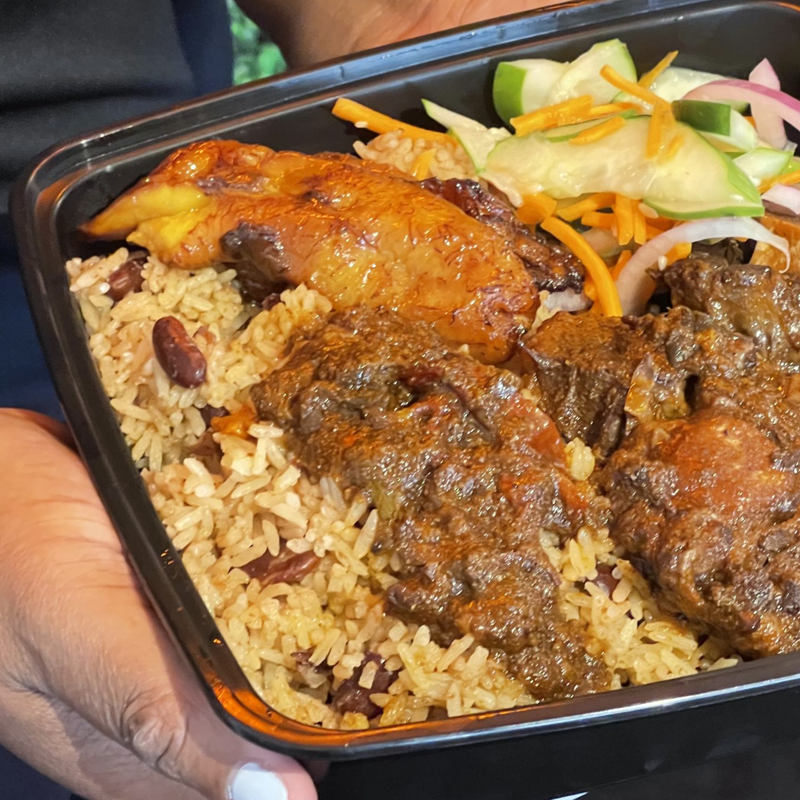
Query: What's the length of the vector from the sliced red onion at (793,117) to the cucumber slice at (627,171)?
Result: ~4.1 centimeters.
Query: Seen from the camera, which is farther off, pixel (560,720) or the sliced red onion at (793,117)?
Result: The sliced red onion at (793,117).
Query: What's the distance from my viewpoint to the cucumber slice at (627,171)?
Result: ~31.6 centimeters.
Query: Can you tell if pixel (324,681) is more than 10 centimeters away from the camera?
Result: Yes.
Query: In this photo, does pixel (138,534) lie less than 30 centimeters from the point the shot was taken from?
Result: Yes.
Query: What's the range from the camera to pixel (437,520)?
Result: ~27.0 centimeters.
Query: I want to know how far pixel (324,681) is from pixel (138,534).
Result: ~4.0 centimeters.
